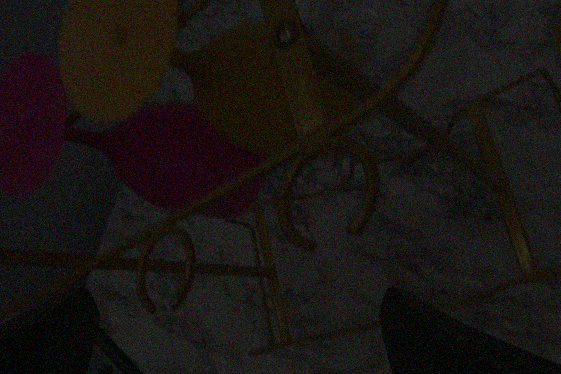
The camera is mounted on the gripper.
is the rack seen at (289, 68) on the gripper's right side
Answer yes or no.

Yes

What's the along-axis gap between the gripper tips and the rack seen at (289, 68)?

0.065 m

